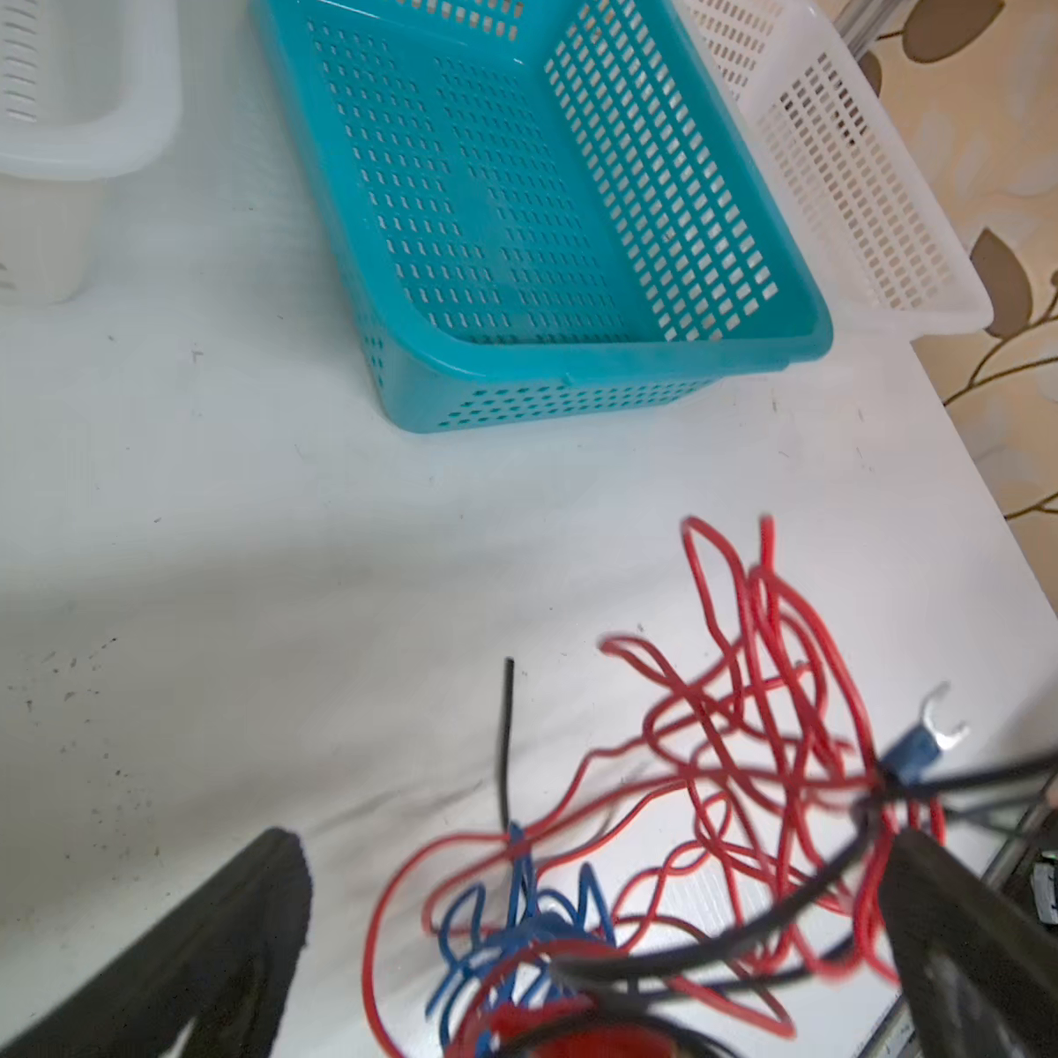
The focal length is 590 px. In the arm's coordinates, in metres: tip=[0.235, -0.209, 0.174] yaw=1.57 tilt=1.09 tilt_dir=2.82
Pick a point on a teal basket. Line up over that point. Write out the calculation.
Teal basket: pixel (572, 266)
Going straight down, the gripper lands at: (365, 880)
Error right in the image ≈ 0.065 m
Error up in the image ≈ 0.334 m
Image right, in the arm's axes = (cos(yaw), sin(yaw)) = (cos(1.57), sin(1.57)) = (0.001, 1.000)
Image up, in the arm's axes = (-sin(yaw), cos(yaw)) = (-1.000, 0.001)
Move = error right × image right + error up × image up = 0.065 × (0.001, 1.000) + 0.334 × (-1.000, 0.001) = (-0.334, 0.065) m
Target = tip + move = (0.235, -0.209) + (-0.334, 0.065) = (-0.099, -0.144) m
Length of the move = √((-0.334)² + 0.065²) = 0.340 m
Lined up already (within 0.02 m)? 0.340 ≥ 0.02, so no
